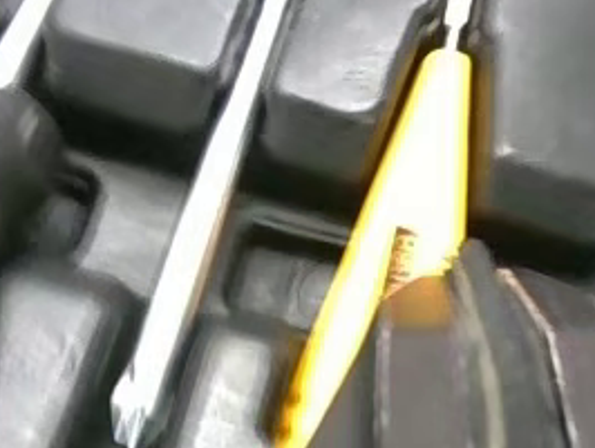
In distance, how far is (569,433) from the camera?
0.058m

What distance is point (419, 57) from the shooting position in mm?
116

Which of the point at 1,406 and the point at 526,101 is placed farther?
the point at 526,101

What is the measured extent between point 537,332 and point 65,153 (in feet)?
0.210

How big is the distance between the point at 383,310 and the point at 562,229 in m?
0.036

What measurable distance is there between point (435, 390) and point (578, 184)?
0.049 metres

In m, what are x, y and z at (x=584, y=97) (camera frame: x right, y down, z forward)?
(0.036, -0.016, 0.110)

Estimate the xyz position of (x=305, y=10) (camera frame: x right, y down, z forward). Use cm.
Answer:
(0.1, -2.6, 11.3)

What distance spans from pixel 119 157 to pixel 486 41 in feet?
0.159

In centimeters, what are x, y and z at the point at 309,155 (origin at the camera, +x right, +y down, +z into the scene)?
(0.2, -0.8, 10.7)

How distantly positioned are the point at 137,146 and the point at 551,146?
0.049m

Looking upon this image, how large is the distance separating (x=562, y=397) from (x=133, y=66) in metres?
0.066

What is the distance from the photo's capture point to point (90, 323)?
88 millimetres

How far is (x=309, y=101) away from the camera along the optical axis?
105 mm

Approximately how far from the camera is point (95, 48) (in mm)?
106

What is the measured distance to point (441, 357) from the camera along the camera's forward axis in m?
0.068

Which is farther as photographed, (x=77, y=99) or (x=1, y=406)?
(x=77, y=99)

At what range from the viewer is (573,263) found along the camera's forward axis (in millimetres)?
105

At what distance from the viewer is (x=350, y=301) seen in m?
0.093

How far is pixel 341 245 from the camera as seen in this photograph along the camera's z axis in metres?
0.103
